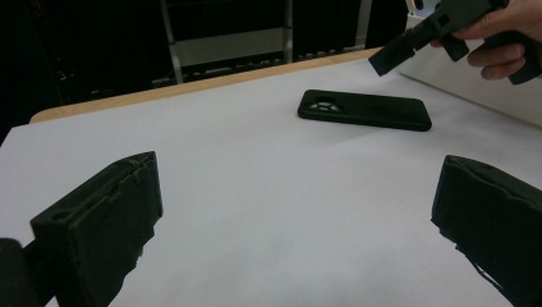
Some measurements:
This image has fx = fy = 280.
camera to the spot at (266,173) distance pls Approx. 27.6 centimeters.
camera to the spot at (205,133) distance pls Approx. 34.0 centimeters.
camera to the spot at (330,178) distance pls Approx. 26.9 centimeters.
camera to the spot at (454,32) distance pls Approx. 25.4 centimeters.
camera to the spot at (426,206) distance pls Approx. 23.6 centimeters.
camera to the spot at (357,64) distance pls Approx. 53.3 centimeters.
